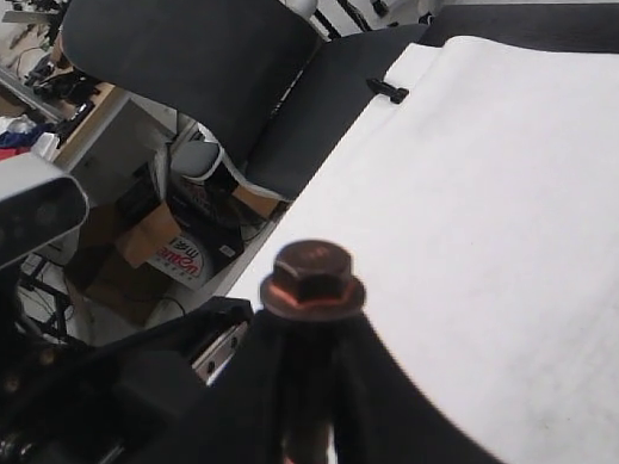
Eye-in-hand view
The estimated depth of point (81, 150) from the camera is 62.8 inches.
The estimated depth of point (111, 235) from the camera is 84.1 inches.
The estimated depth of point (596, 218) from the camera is 17.9 inches.
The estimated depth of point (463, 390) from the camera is 18.0 inches.
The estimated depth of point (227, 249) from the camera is 84.7 inches.
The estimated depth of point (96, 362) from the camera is 7.4 inches.
